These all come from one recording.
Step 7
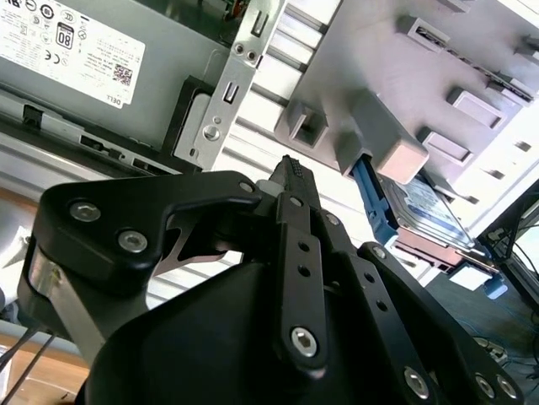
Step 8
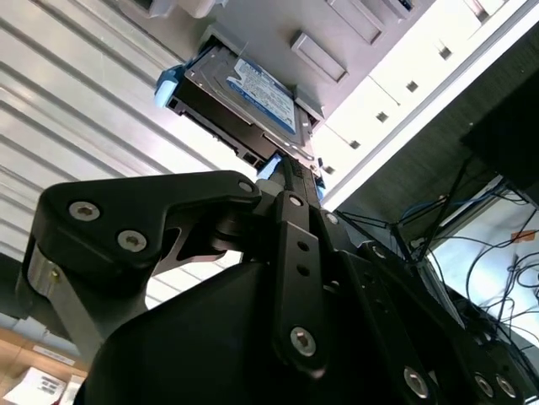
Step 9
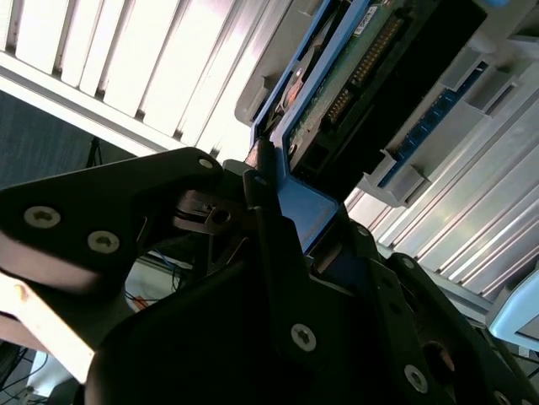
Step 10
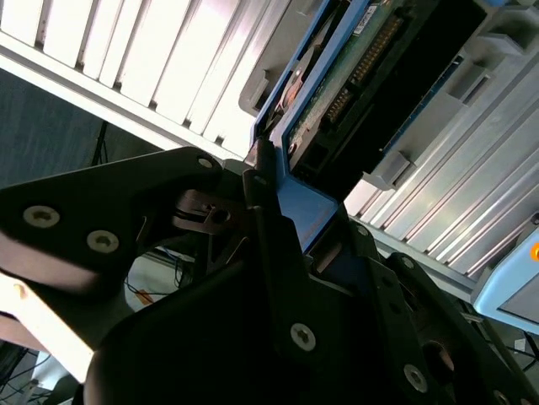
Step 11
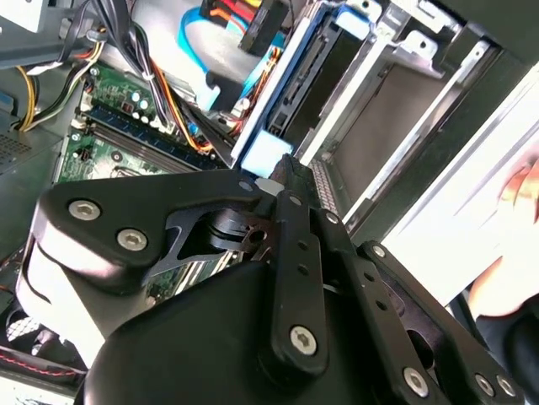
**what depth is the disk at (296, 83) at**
About 184 millimeters.

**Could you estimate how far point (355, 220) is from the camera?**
The depth is 203 millimeters.

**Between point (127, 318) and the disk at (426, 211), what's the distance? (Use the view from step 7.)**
~275 millimeters

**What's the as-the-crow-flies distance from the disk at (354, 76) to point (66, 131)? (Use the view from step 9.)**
They're about 1332 millimeters apart.

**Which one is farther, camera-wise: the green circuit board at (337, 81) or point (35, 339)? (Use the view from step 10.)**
the green circuit board at (337, 81)

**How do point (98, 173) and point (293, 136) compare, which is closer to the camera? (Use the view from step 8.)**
It's point (293, 136).

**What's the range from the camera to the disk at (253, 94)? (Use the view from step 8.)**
About 235 millimeters.

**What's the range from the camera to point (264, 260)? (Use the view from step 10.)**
Its depth is about 80 millimeters.

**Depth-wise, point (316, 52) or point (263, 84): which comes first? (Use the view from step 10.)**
That's point (316, 52).

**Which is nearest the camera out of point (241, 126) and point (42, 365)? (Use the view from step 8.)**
Looks like point (241, 126).

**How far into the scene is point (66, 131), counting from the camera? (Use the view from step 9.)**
That's 1189 millimeters.

